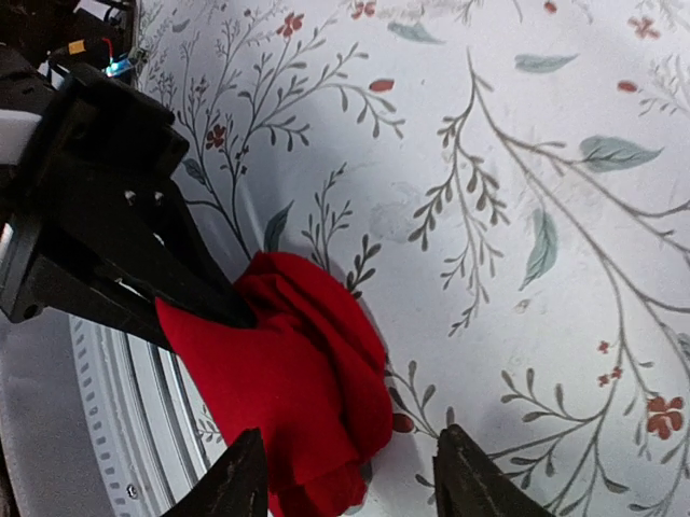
The depth of the socks at (297, 382) is 10.5cm.
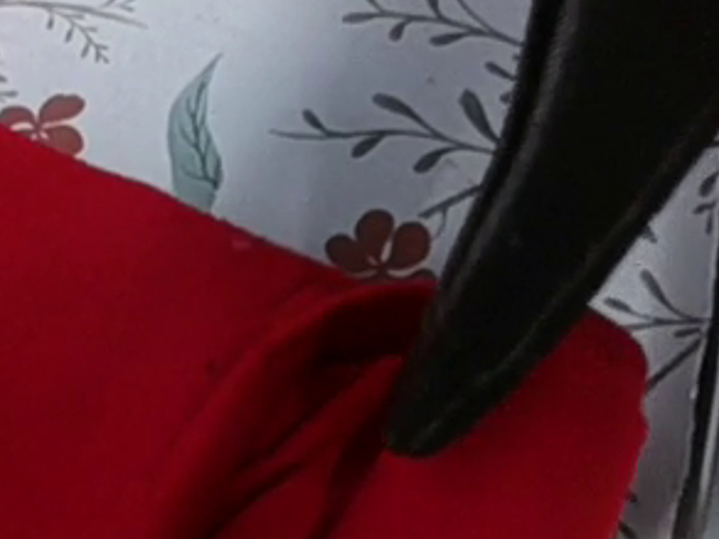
The depth of the socks at (3, 454) is 10.6cm.
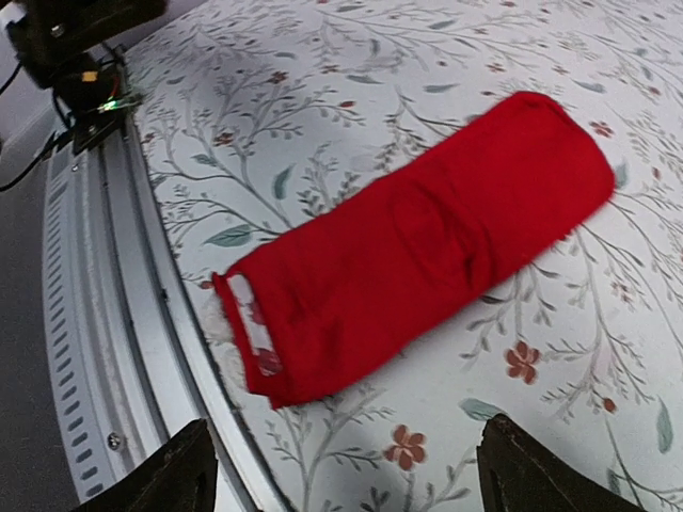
The depth of the metal rail at (117, 341) is 19.1cm.
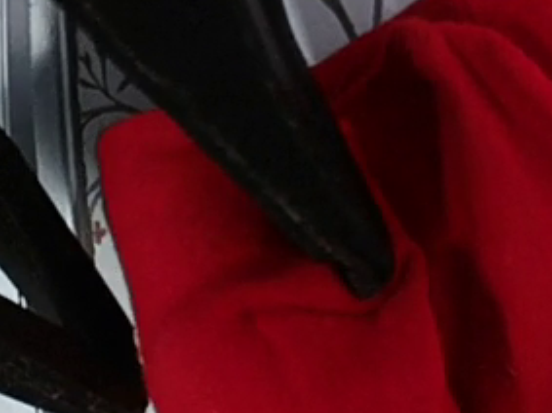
The depth of the socks at (519, 285) is 8.9cm.
